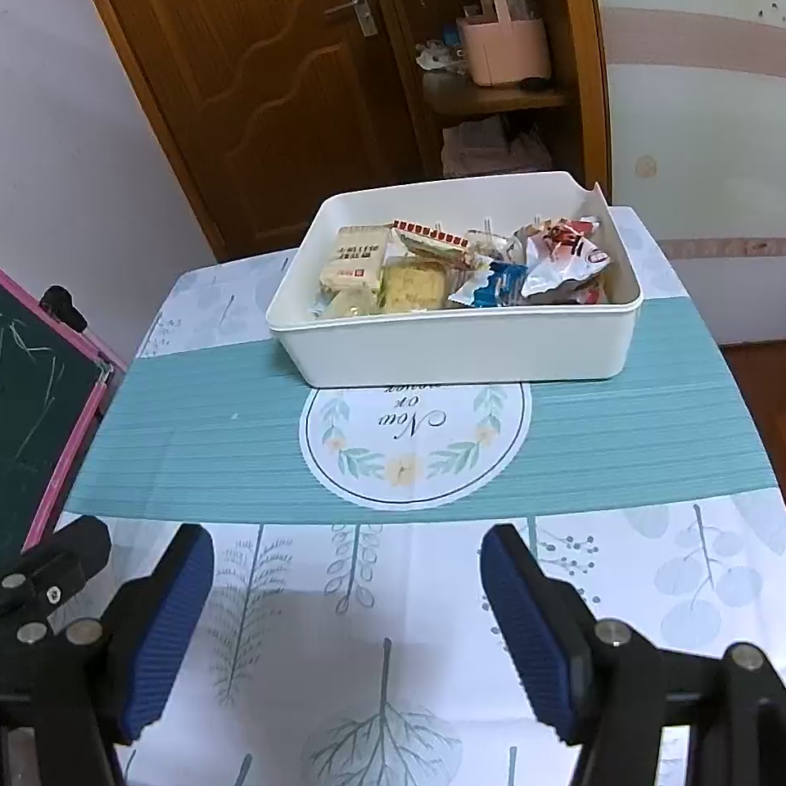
I need to know which is nearer the camera, the round emblem at x=416, y=438 or the tabletop at x=213, y=425.
=> Closer: the round emblem
what's the real distance the round emblem at x=416, y=438 to the tabletop at x=213, y=425
=> I'd say 20.7 cm.
How long is the round emblem at x=416, y=438 at its longest point?
=> Estimated 18.6 cm.
